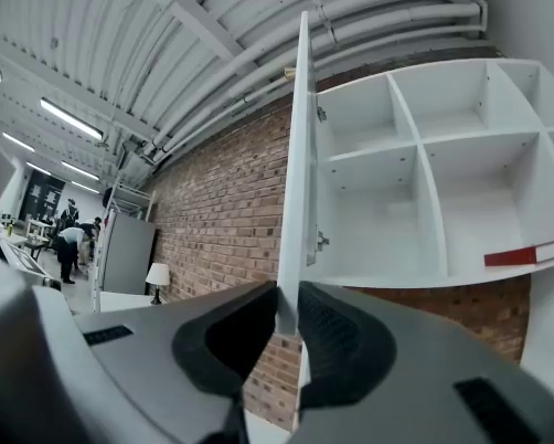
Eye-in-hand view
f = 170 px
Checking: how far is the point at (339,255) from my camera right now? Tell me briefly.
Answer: About 0.58 meters.
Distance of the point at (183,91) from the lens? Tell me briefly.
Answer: Depth: 1.41 meters.
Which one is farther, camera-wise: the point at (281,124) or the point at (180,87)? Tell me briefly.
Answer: The point at (180,87), by depth.
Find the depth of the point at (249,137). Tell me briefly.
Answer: About 1.21 meters from the camera.
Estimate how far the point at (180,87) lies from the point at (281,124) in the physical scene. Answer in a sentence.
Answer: It comes to 1.42 meters.
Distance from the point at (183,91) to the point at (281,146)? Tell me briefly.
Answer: Around 1.54 meters.
